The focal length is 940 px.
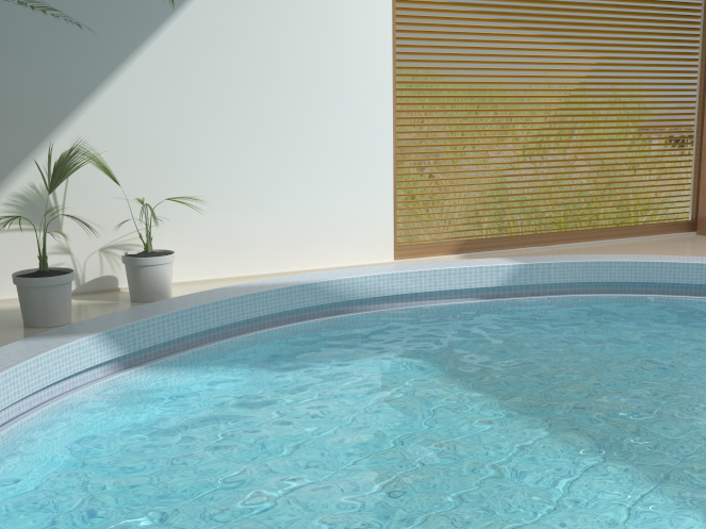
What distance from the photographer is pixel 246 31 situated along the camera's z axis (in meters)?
8.21

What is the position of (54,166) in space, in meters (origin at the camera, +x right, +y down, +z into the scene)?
(-2.18, -0.72, 7.17)

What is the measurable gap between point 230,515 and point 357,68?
532 cm

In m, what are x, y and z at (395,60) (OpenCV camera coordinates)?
(0.41, -1.94, 9.04)

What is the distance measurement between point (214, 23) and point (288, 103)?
0.91 metres

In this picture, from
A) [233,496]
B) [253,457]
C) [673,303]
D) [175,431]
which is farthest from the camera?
[673,303]

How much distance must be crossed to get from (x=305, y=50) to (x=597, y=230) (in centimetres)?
401

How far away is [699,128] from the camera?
35.7ft

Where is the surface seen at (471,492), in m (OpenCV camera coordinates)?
(0.56, 1.09, 4.45)

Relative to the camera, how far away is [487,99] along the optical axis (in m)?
16.2

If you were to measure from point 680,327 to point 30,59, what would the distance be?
555 cm

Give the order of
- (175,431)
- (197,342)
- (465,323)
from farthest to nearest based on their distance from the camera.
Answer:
(465,323) > (197,342) > (175,431)

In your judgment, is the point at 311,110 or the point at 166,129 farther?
the point at 311,110

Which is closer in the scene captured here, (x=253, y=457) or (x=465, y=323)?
(x=253, y=457)

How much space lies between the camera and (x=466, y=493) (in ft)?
14.6

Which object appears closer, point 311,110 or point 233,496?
point 233,496

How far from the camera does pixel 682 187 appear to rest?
15502mm

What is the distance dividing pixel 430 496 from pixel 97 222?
14.8 feet

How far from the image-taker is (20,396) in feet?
18.4

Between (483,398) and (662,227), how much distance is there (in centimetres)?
585

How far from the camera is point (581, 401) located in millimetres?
5736

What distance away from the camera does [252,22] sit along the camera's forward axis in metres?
8.22

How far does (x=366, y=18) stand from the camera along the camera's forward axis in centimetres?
866
